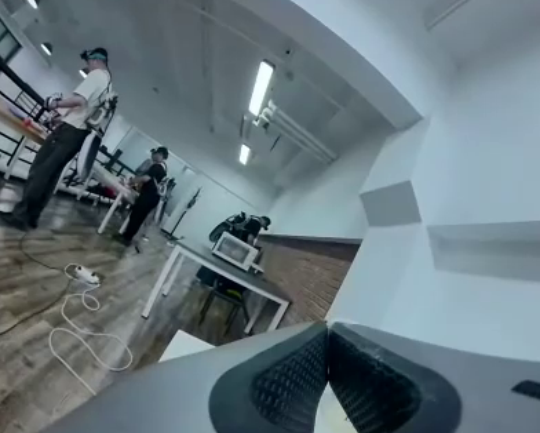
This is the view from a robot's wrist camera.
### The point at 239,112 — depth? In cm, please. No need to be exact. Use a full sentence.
From where the picture was taken, the point at 239,112 is about 484 centimetres away.

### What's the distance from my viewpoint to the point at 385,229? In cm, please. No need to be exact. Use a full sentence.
In camera coordinates, the point at 385,229 has a depth of 103 centimetres.

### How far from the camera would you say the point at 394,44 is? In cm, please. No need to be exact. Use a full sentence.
The z-distance from the camera to the point at 394,44 is 101 centimetres.

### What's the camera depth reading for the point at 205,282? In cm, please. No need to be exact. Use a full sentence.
The distance from the camera to the point at 205,282 comes out to 350 centimetres.

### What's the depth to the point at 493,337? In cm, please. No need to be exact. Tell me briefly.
The depth at the point at 493,337 is 38 centimetres.

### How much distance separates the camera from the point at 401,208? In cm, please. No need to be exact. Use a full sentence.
Looking through the camera, the point at 401,208 is about 89 centimetres away.

